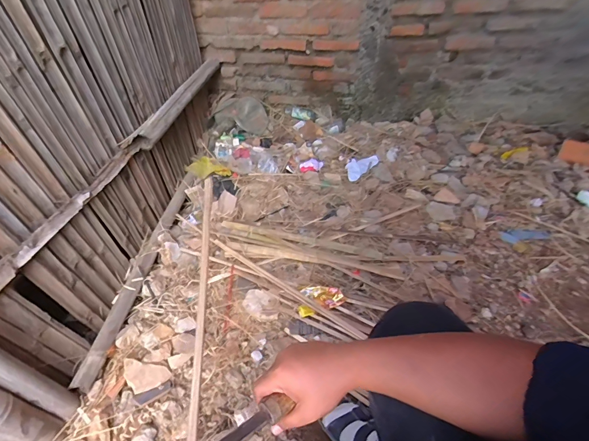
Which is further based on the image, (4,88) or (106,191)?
(106,191)

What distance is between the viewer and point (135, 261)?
100.8 cm

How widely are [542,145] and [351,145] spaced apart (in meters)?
0.828

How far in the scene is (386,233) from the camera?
3.704 feet

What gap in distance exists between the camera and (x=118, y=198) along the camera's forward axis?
3.131 ft

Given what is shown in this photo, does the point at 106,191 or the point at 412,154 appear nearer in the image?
the point at 106,191

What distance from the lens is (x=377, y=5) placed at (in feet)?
4.608

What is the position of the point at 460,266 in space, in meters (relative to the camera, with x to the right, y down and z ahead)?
(0.533, 0.147, 1.059)

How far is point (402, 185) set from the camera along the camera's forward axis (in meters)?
1.281

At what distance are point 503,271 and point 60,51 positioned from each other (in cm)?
136.2

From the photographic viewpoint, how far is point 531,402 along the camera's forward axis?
0.351 meters

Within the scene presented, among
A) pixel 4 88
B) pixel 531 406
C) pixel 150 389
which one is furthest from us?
pixel 150 389

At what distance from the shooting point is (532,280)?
41.14 inches

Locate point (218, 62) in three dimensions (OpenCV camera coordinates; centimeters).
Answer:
(-36.8, -77.1, 160.5)

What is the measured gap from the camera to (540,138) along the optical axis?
151.4 cm

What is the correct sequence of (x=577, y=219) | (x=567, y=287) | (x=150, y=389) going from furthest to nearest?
(x=577, y=219) → (x=567, y=287) → (x=150, y=389)

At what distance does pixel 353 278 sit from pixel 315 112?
3.014ft

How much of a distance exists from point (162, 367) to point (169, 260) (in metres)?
0.339

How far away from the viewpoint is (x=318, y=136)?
61.97 inches

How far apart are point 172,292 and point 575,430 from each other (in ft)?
2.928

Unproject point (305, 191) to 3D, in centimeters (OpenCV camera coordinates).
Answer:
(4.4, -11.3, 130.1)

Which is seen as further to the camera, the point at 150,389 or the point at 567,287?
the point at 567,287

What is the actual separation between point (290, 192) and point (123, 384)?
2.703 ft
